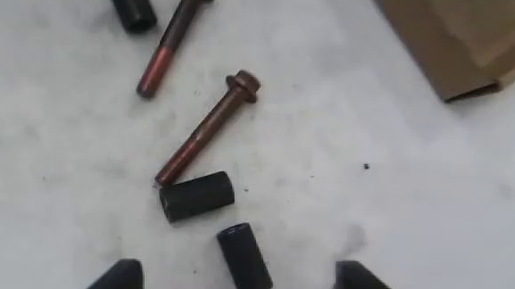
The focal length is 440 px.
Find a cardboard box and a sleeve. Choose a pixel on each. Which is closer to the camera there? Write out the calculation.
Cardboard box: pixel (456, 28), depth ~ 28.4 cm
Sleeve: pixel (243, 251), depth ~ 22.2 cm
Depths: 22.2 < 28.4
Closer: sleeve
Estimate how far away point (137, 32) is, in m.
0.237
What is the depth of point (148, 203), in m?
0.226
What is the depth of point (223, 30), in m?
0.254
